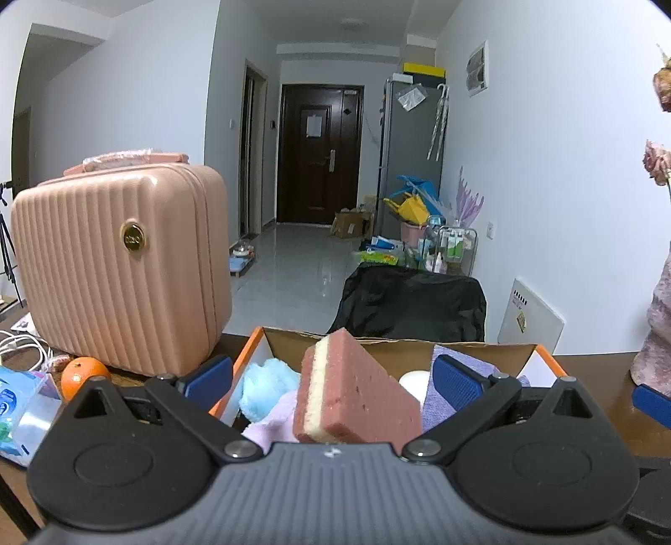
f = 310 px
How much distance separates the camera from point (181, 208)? 24.9 centimeters
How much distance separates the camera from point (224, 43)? 202.8 centimeters
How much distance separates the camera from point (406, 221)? 247.6 centimeters
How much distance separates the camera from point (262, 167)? 360.8 centimeters
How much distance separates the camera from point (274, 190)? 438.8 centimeters
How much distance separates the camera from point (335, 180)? 437.4 centimeters
